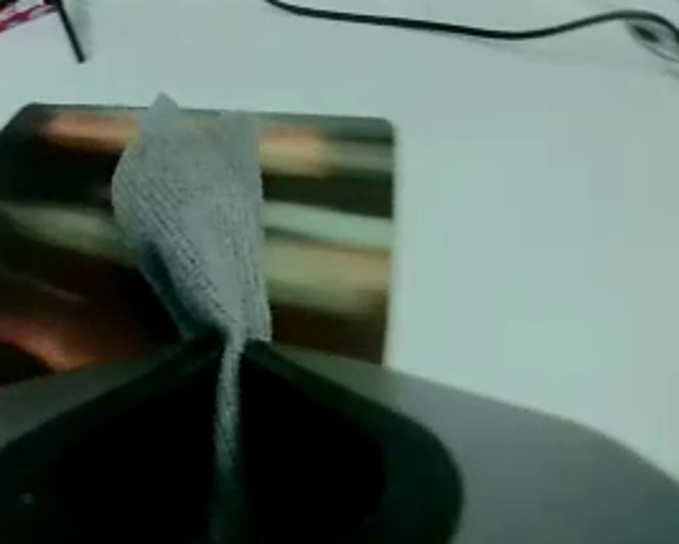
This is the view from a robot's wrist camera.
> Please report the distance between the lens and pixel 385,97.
0.196m
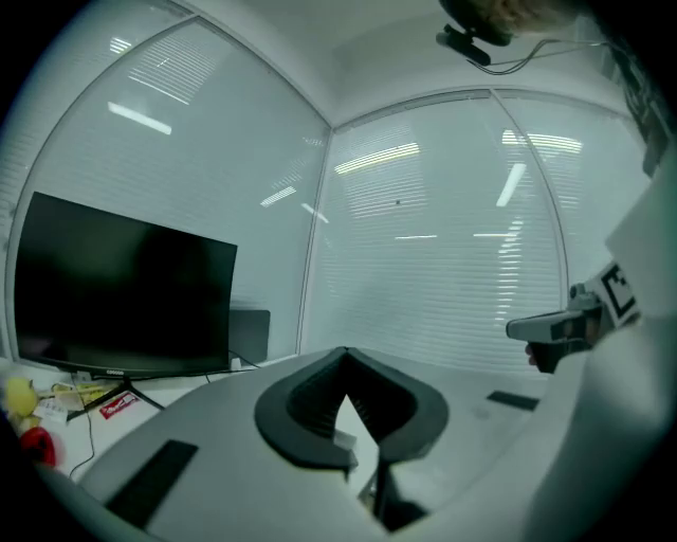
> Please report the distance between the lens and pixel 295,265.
0.833m
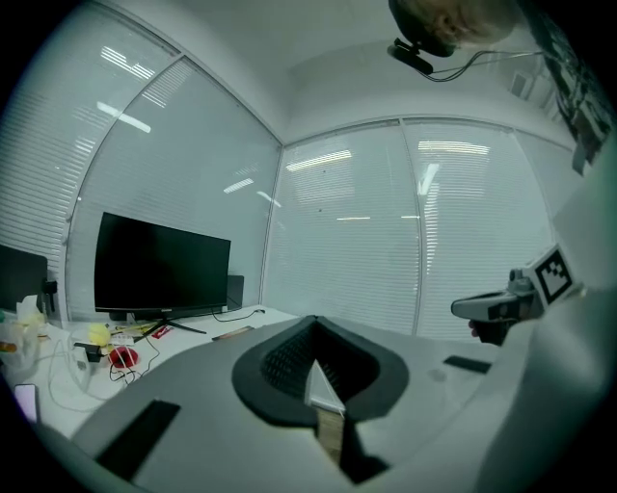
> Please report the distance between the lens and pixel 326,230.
1.035m
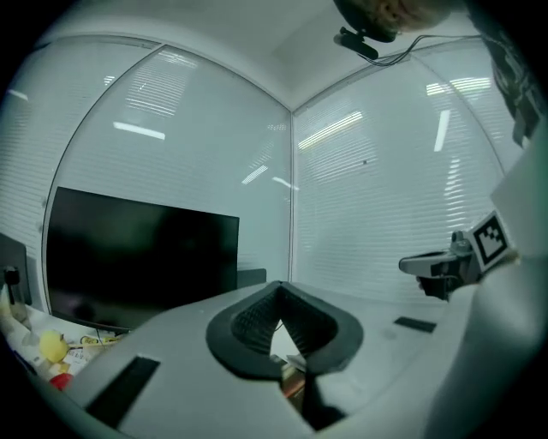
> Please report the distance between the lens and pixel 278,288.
0.098m
